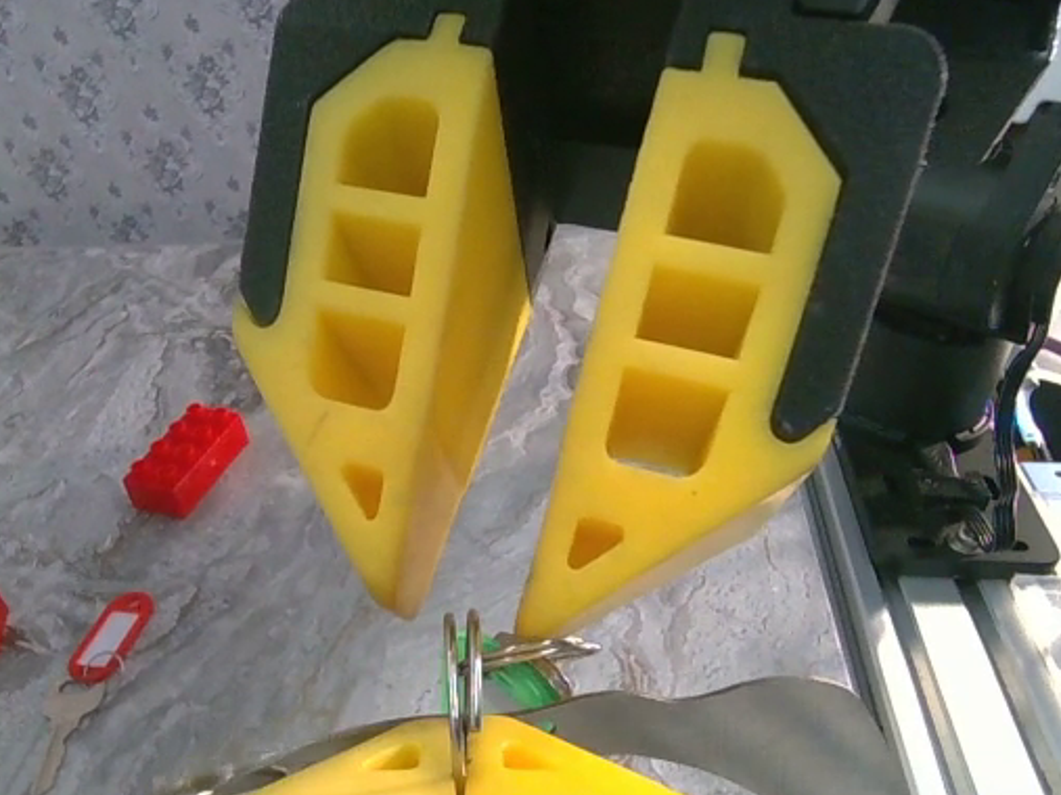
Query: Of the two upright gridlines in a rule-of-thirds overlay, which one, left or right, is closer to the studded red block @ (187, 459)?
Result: left
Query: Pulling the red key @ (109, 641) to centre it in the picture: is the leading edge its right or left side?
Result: right
